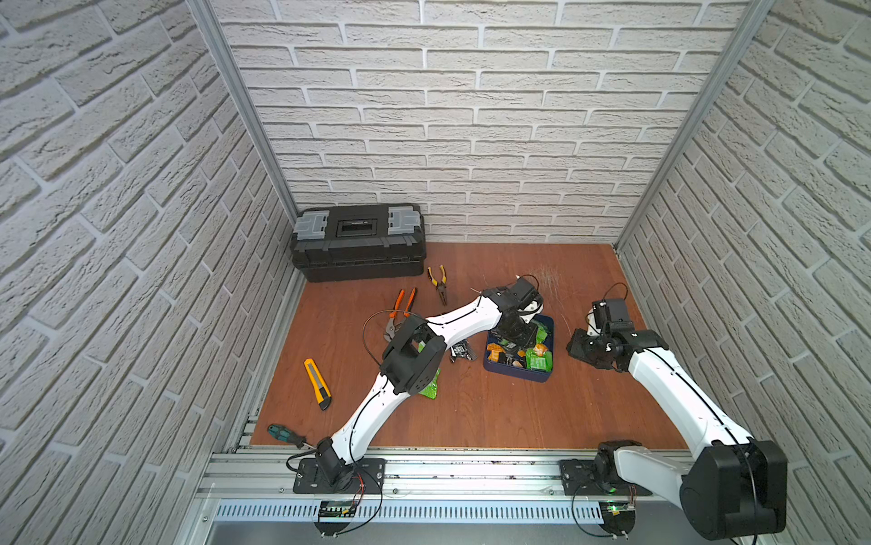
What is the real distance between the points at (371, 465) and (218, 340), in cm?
47.1
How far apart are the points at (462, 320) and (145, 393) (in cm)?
59.4
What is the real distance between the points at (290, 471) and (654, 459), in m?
0.746
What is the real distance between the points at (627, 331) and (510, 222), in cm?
66.8
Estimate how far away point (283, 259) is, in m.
1.108
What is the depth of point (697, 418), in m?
0.452
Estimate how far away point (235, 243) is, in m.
0.845
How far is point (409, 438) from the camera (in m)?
0.815
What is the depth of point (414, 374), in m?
0.586
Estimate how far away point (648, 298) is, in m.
1.113
